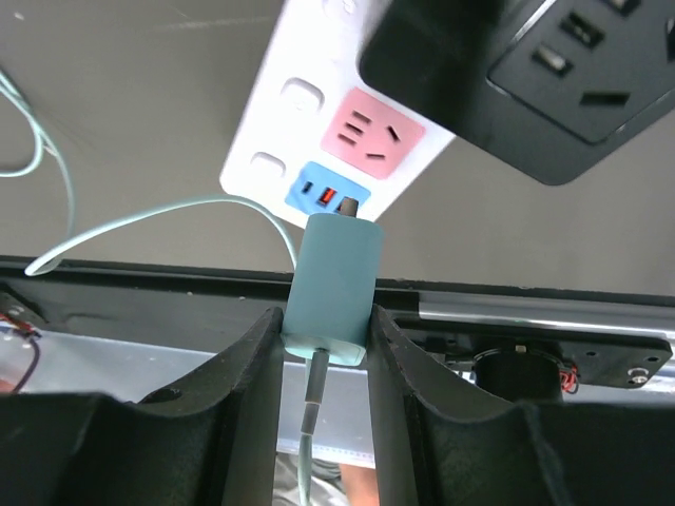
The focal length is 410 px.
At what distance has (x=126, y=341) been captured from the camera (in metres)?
0.501

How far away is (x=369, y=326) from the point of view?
13.4cm

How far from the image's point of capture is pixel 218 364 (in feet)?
0.300

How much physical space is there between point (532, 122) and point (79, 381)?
0.792 m

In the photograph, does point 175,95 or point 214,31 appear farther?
point 175,95

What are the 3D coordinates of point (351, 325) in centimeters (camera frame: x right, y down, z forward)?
(0.4, 2.1, 12.5)

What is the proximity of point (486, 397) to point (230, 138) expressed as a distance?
0.637 ft

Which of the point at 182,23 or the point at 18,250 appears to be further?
the point at 18,250

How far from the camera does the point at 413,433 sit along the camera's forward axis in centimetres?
6.8

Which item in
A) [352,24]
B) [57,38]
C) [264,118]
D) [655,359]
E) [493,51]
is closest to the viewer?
[493,51]

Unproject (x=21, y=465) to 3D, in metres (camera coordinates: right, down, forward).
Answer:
(-0.024, 0.016, 0.031)

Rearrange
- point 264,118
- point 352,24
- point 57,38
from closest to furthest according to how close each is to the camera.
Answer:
point 352,24 < point 264,118 < point 57,38

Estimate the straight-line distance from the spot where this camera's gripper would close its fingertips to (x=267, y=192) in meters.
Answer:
0.084

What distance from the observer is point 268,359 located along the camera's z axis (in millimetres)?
106

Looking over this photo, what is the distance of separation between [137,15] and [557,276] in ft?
0.883

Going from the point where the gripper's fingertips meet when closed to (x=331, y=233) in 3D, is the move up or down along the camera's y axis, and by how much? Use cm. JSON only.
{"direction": "up", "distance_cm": 2.8}

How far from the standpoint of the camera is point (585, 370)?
334 millimetres

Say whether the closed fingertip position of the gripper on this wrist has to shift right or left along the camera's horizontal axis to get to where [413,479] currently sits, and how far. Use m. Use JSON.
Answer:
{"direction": "right", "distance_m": 0.016}

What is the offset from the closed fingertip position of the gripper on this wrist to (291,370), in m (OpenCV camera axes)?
(-0.049, 0.110, 0.323)

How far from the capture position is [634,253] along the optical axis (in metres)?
0.233

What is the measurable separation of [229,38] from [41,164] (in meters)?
0.179

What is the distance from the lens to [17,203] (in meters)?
0.315

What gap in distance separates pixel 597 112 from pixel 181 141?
208 millimetres

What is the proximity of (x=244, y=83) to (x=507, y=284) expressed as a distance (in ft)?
0.674

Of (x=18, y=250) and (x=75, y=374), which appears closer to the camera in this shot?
(x=18, y=250)

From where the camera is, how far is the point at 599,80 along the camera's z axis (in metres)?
0.078

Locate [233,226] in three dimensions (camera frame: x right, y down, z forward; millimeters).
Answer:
(-71, -21, 285)
